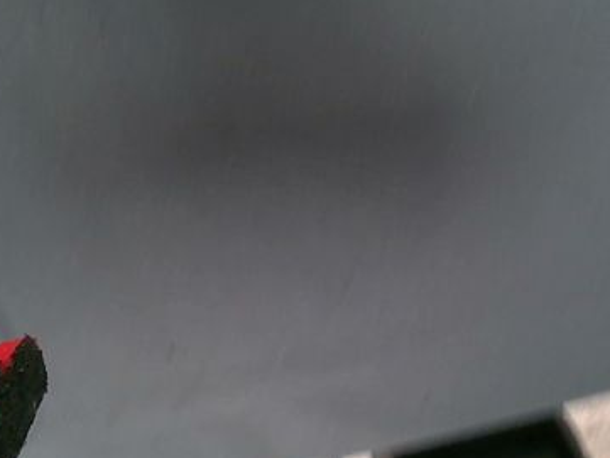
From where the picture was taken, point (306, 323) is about 9.0 inches away.
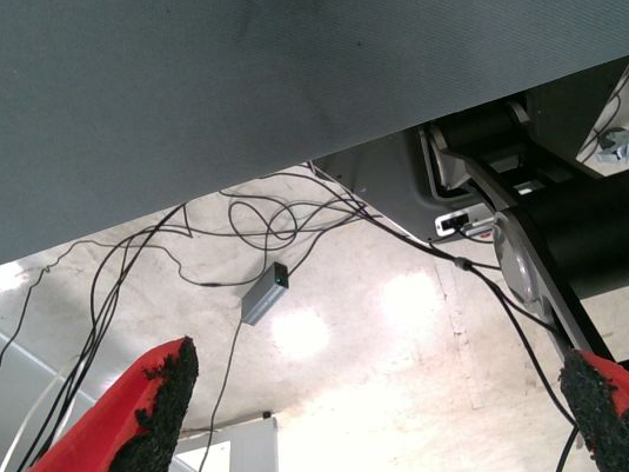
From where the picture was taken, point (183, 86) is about 7.1 inches away.
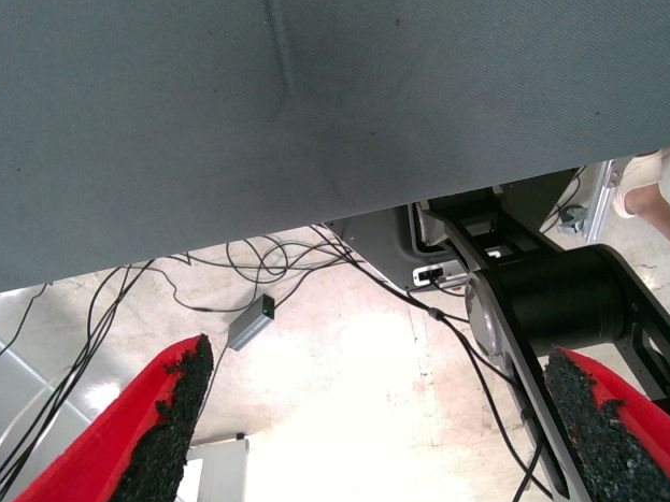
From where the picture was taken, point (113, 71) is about 6.4 inches away.
